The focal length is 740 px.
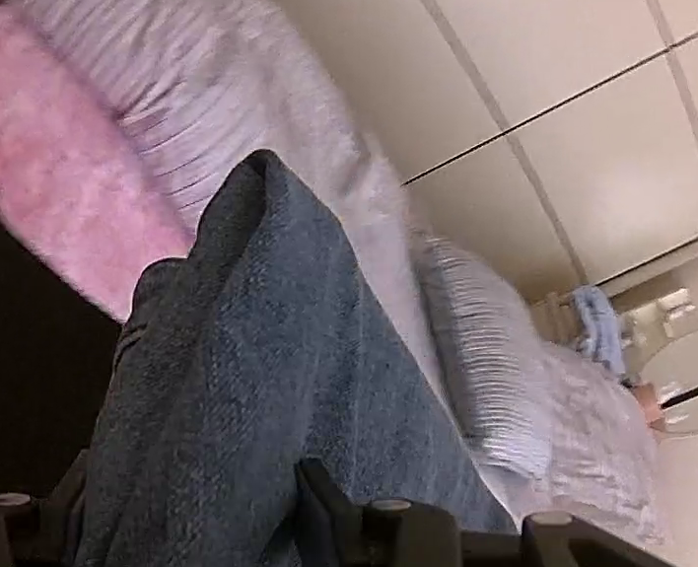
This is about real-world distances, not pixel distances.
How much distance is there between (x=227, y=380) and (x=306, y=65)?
106.4cm

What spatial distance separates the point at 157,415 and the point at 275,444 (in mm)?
22

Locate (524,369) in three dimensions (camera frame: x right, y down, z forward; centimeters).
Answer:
(30.9, 14.6, 125.0)

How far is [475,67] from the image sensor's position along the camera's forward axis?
2.199 m

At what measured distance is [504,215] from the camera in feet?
8.565

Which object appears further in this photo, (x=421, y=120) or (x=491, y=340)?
(x=421, y=120)

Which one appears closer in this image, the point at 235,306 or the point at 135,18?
the point at 235,306

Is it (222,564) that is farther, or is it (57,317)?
(57,317)

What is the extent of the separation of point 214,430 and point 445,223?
2.536 metres

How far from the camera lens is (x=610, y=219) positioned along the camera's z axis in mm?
2654

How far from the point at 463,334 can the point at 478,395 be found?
10.6 centimetres

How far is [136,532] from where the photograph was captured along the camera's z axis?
0.106 meters

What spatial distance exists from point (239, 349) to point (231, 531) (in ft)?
0.111

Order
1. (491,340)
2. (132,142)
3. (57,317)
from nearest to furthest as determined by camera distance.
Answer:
(57,317) → (132,142) → (491,340)

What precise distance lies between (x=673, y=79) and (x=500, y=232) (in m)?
0.849

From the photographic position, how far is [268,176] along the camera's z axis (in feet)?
0.538

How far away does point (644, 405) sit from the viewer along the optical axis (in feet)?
7.863

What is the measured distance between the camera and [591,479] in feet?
5.400

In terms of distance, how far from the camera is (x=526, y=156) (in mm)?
2439

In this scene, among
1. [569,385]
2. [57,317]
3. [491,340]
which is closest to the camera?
[57,317]

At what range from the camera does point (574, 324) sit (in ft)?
7.911

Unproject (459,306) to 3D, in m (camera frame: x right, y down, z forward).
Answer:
(0.186, 0.037, 1.216)

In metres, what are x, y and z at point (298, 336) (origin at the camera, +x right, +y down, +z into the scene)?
(-0.010, 0.011, 0.147)
